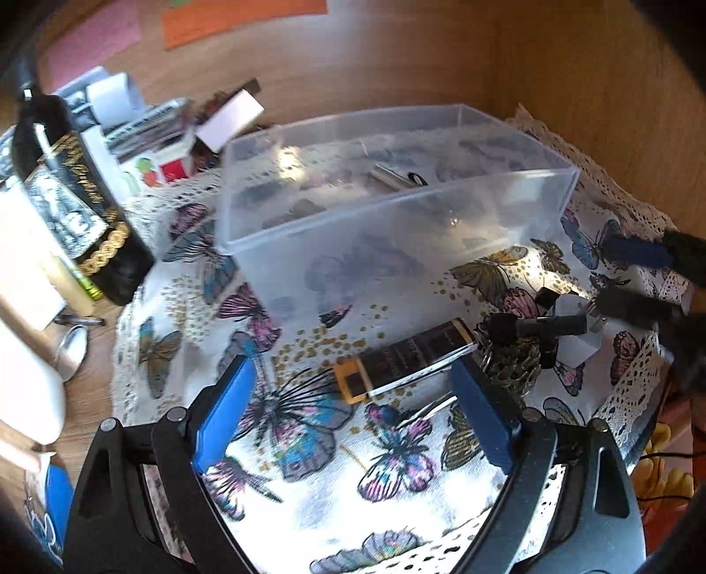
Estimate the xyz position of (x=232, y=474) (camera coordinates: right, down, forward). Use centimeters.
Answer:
(-6.1, 9.6, 10.2)

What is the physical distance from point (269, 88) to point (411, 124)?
0.630 ft

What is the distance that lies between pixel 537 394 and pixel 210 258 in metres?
0.25

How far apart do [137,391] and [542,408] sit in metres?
0.26

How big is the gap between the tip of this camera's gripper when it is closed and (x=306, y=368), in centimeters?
3.1

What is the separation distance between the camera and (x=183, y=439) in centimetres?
5.8

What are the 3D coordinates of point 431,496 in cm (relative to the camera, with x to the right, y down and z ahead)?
(3.7, 9.9, 9.5)

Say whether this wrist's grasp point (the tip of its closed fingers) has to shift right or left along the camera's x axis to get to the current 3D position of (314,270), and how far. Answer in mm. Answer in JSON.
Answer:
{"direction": "left", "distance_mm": 19}

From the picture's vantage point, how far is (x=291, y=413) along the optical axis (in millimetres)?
128

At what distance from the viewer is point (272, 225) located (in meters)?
0.23

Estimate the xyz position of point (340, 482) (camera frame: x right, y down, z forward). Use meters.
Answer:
(-0.006, 0.093, 0.104)

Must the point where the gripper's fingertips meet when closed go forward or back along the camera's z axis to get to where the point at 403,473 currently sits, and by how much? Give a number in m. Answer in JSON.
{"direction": "back", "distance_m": 0.025}

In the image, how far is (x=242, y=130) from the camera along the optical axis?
0.24m

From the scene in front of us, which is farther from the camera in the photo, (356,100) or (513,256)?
(356,100)

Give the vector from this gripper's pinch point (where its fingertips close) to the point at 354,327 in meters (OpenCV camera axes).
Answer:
(0.001, -0.010, 0.027)

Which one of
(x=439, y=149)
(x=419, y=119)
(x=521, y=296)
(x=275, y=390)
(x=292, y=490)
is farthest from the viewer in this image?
(x=439, y=149)

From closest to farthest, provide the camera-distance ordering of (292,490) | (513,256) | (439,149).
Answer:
(292,490)
(513,256)
(439,149)

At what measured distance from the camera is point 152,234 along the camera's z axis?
225mm

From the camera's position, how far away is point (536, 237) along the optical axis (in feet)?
0.65

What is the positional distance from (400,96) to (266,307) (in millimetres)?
385

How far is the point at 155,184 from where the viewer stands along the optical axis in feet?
0.66

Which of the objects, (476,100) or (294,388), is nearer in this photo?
(294,388)

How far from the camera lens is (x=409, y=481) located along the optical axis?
0.334ft

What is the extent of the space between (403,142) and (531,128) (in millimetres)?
247

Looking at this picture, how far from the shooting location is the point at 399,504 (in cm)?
9.4

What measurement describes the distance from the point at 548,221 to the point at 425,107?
0.549 ft

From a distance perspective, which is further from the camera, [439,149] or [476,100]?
[476,100]
